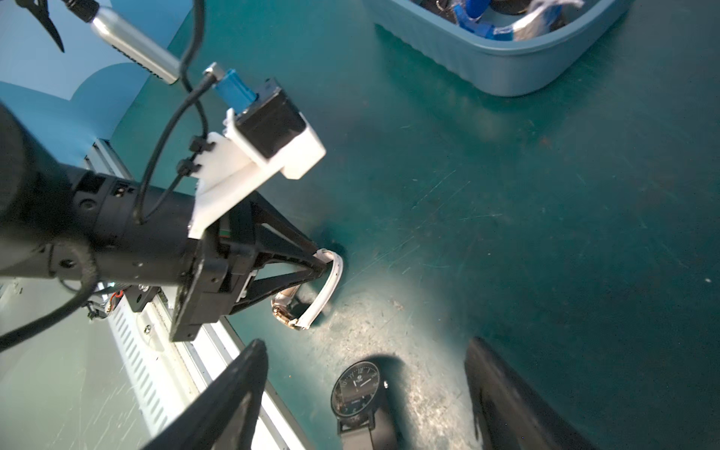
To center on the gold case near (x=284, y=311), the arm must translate left.
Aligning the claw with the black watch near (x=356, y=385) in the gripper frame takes 0.7cm to the left and 9.0cm down.
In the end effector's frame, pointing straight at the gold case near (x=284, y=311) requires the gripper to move down.
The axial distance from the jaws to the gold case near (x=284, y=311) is 10.5cm.
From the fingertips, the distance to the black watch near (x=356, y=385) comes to 10.2cm.
